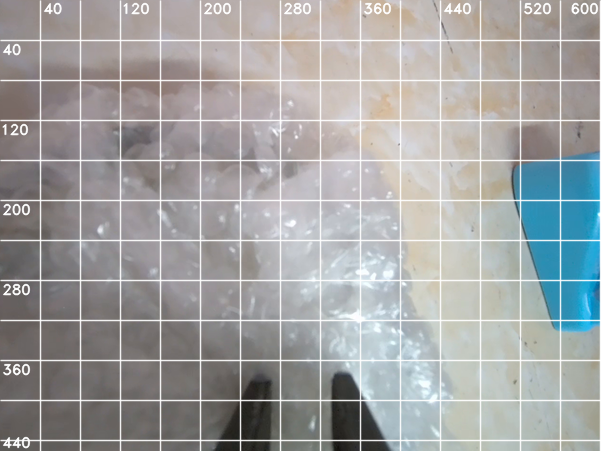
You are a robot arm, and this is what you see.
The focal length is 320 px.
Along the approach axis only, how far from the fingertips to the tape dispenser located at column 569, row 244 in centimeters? Roughly 9.7 cm.
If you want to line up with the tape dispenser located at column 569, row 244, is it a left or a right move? For the tape dispenser located at column 569, row 244, it's right.
